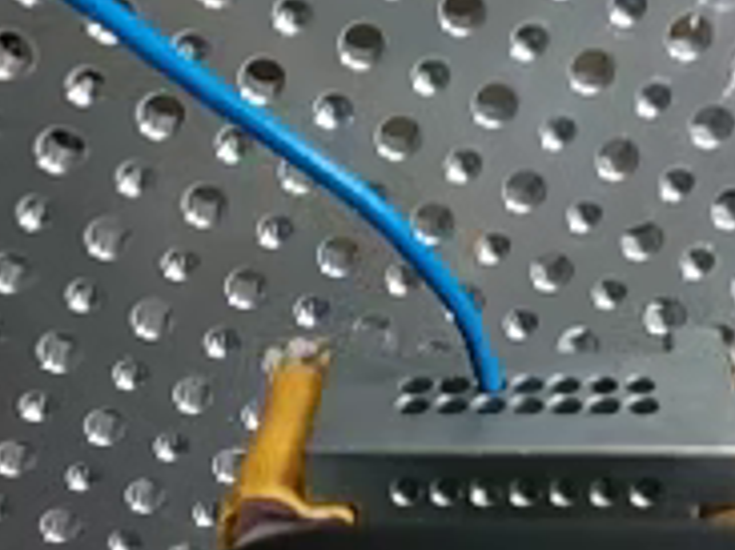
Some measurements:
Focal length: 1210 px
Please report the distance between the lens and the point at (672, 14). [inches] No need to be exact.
Around 9 inches
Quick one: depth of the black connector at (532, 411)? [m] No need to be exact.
Around 0.12 meters
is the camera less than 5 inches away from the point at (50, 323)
No
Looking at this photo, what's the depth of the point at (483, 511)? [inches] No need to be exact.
Around 4 inches
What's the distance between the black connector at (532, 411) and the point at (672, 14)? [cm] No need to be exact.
Around 13 centimeters
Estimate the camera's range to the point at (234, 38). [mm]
Around 226 millimeters
